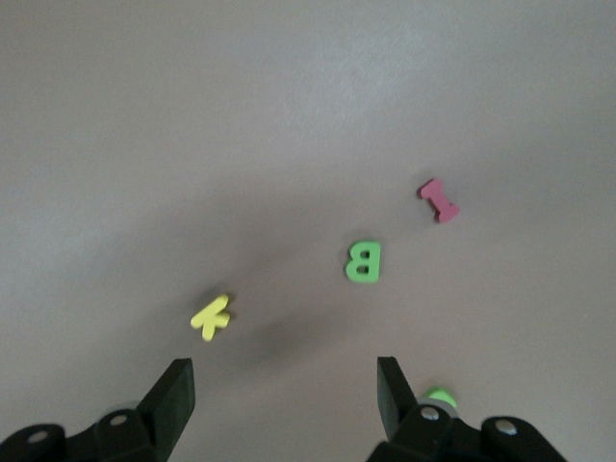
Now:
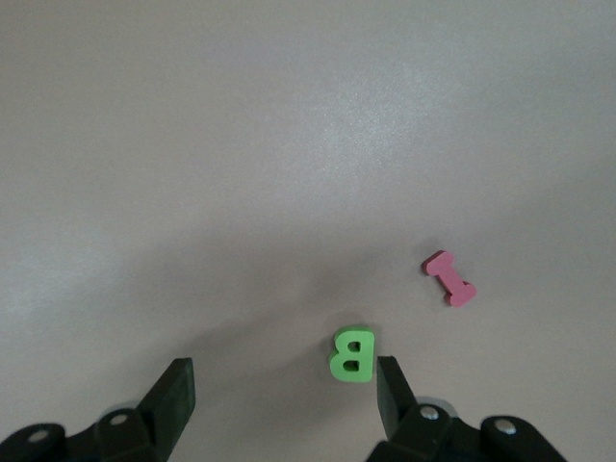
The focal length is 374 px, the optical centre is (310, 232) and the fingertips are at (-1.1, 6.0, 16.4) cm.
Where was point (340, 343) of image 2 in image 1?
[354, 252]
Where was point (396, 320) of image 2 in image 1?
[397, 234]
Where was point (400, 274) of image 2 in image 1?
[399, 198]
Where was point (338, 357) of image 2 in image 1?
[352, 263]
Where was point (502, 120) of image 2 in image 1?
[484, 72]
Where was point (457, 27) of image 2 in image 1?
out of view
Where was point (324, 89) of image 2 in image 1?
[339, 47]
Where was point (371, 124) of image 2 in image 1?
[378, 77]
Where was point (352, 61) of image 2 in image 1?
[363, 22]
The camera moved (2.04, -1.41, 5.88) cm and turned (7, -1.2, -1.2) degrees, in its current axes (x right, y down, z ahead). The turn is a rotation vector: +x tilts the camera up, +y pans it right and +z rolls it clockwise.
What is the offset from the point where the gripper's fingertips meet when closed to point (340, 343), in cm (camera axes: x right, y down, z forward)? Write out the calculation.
Match in image 1: (354, 252)
Lens distortion: small
Corrected for the turn = (354, 252) rotated by (-7, 1.2, 1.2) degrees = (362, 299)
Disparity in y = 299 - 343 = -44 px
Pixels from centre = 299 - 232 = 67 px
Depth = (focal length * move down - pixels from centre * move ahead) / disparity = (374 * (-1.41) - 67 * 5.88) / (-44) = (-527.34 - 393.96) / (-44) = -921.3 / (-44) = 20.9 cm
Right of the camera = (x - centre x) * depth / focal length = (340 - 310) * 20.9 / 374 = 1.7 cm
Down from the camera = (y - centre y) * depth / focal length = (343 - 232) * 20.9 / 374 = 6.2 cm
Offset = (right, down, depth) - fingertips = (1.7, 6.2, 20.9) - (-1.1, 6.0, 16.4) = (2.8, 0.2, 4.5) cm
Would the fingertips close on that exact spot? no
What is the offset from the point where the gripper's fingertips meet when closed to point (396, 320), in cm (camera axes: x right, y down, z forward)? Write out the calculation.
Match in image 1: (397, 234)
Lens distortion: small
Corrected for the turn = (397, 234) rotated by (-7, 1.2, 1.2) degrees = (406, 282)
Disparity in y = 282 - 320 = -38 px
Pixels from centre = 282 - 232 = 50 px
Depth = (focal length * move down - pixels from centre * move ahead) / disparity = (374 * (-1.41) - 50 * 5.88) / (-38) = (-527.34 - 294) / (-38) = -821.34 / (-38) = 21.6 cm
Right of the camera = (x - centre x) * depth / focal length = (396 - 310) * 21.6 / 374 = 5.0 cm
Down from the camera = (y - centre y) * depth / focal length = (320 - 232) * 21.6 / 374 = 5.1 cm
Offset = (right, down, depth) - fingertips = (5.0, 5.1, 21.6) - (-1.1, 6.0, 16.4) = (6.1, -0.9, 5.2) cm
Would the fingertips close on that exact spot? no
